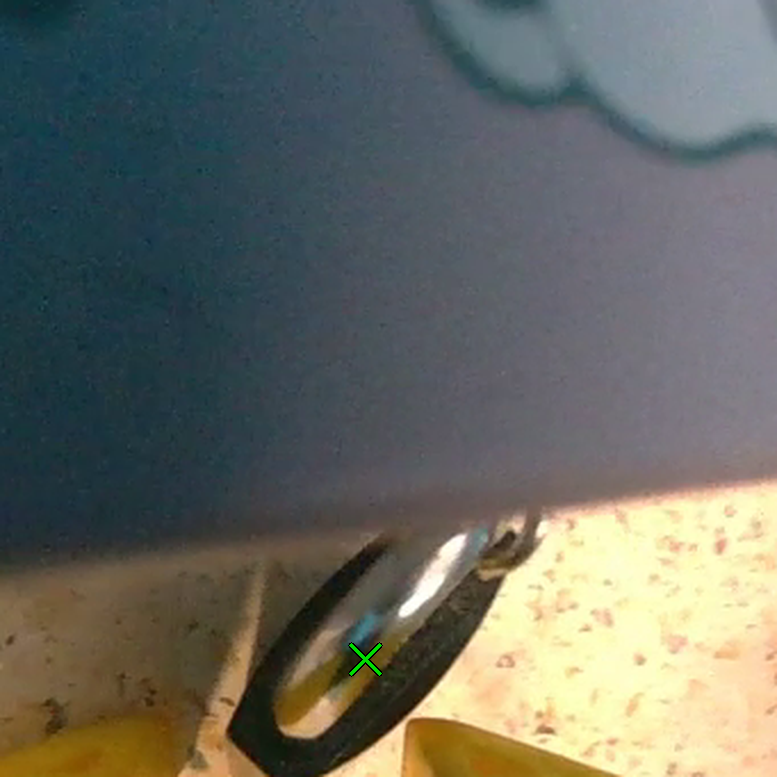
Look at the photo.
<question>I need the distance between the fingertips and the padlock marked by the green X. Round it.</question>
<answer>2 centimeters from the fingertips.</answer>
